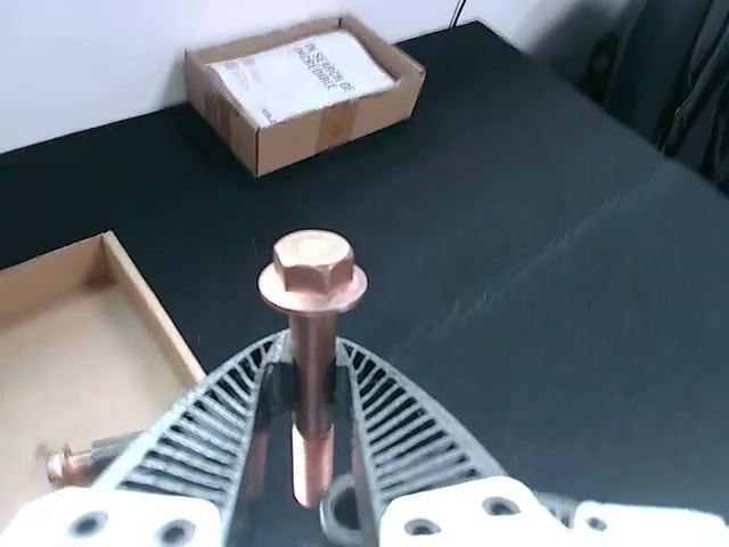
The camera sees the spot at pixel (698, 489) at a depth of 33.9 centimeters.
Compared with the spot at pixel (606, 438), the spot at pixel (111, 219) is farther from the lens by 10.3 centimeters.
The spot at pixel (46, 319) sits 37.8 centimeters from the camera.
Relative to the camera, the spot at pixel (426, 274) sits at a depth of 45.8 centimeters.
